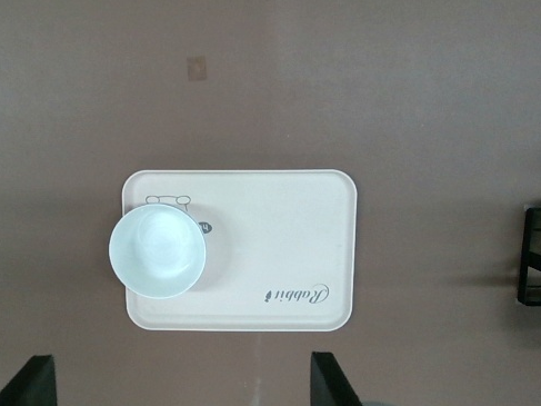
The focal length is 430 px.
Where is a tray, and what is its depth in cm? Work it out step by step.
Location: (279, 227)
Opposite edges: (239, 171), (239, 330)
Size in pixels = 330 − 171 = 159 px
True size ≈ 21.9 cm
Distance from the camera = focal length × true size ÷ size in pixels = 430 × 21.9 ÷ 159 = 59.2 cm
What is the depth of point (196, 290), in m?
0.589
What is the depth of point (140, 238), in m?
0.566
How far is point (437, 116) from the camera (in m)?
0.545
